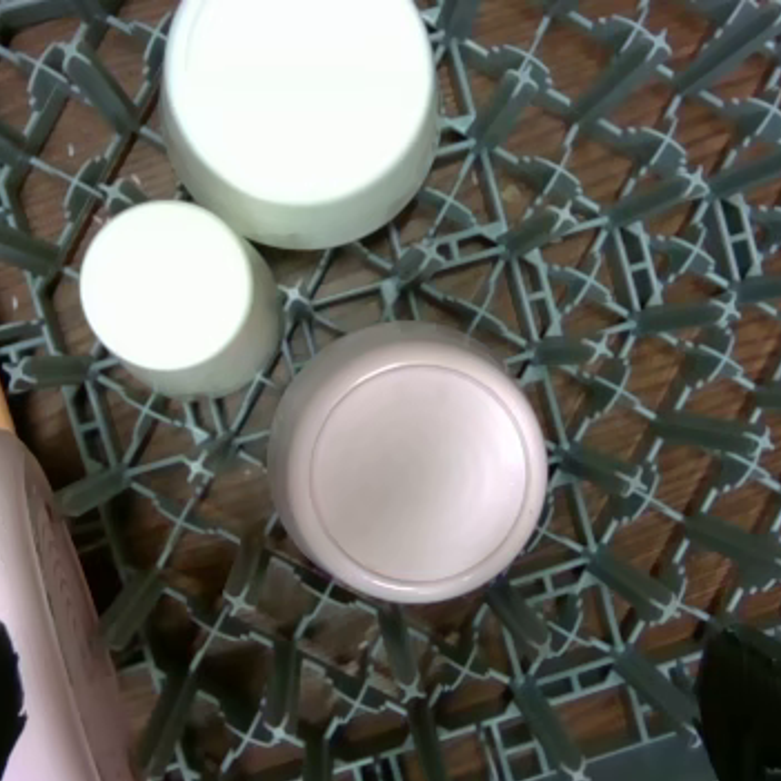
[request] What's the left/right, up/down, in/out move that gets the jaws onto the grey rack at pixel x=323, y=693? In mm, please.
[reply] Left: 18 mm, then down: 209 mm, then forward: 191 mm
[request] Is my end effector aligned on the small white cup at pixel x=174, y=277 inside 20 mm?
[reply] No
